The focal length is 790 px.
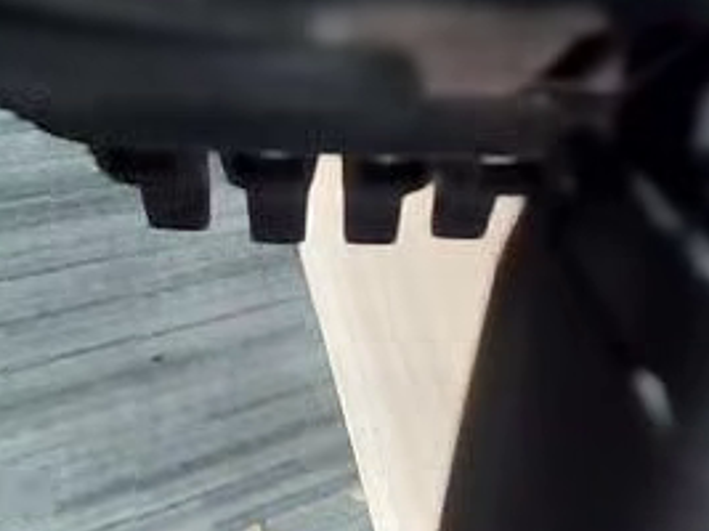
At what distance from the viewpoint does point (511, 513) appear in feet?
0.20

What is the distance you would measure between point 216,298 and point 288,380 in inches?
3.40

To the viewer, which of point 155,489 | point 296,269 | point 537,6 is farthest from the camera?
point 296,269

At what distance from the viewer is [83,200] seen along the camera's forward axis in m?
0.59

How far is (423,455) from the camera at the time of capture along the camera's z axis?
63.7 centimetres

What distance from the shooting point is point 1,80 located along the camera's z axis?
0.06 metres

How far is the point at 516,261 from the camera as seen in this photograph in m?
0.07

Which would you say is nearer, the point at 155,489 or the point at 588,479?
the point at 588,479

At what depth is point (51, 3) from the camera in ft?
0.17

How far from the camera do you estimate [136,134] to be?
0.08 meters

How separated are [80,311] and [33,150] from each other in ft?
0.41

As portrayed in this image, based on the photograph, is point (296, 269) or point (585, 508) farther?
point (296, 269)

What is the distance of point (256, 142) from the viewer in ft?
0.25

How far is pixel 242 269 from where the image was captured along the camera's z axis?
2.058 ft

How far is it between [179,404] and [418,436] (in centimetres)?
19.2

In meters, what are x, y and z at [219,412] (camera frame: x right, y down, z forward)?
(-0.103, 0.113, 0.599)

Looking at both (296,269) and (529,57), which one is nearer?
(529,57)

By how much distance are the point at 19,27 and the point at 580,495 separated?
0.05 metres

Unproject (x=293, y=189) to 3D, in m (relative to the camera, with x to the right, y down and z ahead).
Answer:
(-0.010, -0.013, 0.133)

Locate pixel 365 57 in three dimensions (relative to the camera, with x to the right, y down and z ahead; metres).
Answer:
(0.001, -0.015, 0.058)

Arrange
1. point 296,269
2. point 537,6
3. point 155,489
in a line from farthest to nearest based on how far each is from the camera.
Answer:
1. point 296,269
2. point 155,489
3. point 537,6

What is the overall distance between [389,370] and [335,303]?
0.07 metres

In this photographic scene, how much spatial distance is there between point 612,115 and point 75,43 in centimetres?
4.2
